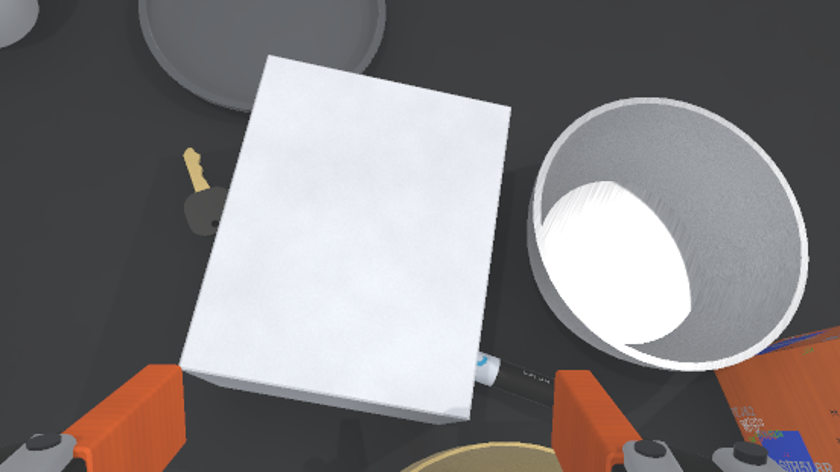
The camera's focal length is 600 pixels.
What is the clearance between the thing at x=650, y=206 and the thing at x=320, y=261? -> 0.02 m.
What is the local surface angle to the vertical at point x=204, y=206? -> 90°.
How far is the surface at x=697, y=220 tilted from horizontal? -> 67°.
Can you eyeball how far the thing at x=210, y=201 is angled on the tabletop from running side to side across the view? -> 67°.
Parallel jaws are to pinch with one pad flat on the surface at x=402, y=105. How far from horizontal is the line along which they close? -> 90°.
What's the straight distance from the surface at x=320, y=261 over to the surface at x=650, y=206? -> 0.20 m.
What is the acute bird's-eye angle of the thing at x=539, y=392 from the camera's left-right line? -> 19°.
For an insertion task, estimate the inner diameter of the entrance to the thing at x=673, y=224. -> 0.13 m.
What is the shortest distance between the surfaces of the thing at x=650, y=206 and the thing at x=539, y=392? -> 0.02 m.
